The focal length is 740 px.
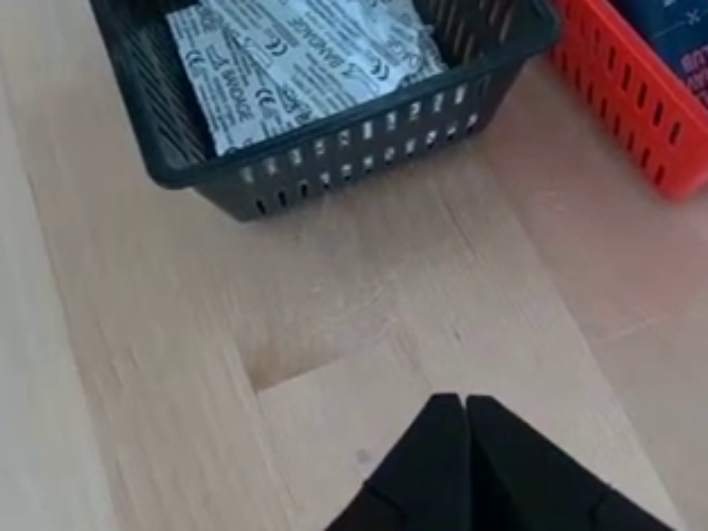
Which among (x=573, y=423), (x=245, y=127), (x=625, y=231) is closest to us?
(x=573, y=423)

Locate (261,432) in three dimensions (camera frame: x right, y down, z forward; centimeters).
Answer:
(-2.6, 4.7, 20.7)

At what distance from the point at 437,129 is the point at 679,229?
0.081 metres

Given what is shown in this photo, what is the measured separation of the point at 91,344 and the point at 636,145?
174mm

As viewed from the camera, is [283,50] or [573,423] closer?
[573,423]

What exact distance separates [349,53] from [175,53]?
63 millimetres

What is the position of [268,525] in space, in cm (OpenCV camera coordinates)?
(-2.3, 7.0, 19.6)

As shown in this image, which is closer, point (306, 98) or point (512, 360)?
point (512, 360)

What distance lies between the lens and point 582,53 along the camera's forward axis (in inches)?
8.38

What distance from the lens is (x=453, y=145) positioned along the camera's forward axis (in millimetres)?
240

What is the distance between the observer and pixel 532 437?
0.287 feet

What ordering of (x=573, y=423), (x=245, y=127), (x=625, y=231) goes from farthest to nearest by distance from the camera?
(x=245, y=127) → (x=625, y=231) → (x=573, y=423)

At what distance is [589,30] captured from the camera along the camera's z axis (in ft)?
0.660

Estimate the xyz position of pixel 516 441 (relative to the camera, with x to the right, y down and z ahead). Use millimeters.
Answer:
(20, 21, 86)

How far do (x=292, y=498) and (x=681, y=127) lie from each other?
0.142 metres

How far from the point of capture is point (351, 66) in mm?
248

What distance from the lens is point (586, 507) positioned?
0.069 meters

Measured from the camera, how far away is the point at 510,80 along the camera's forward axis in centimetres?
20.4

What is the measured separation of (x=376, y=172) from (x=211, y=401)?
86mm

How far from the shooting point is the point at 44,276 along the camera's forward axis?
0.236m

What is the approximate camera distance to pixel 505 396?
0.205m

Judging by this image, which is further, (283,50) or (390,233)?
(283,50)

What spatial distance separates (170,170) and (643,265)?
0.138m
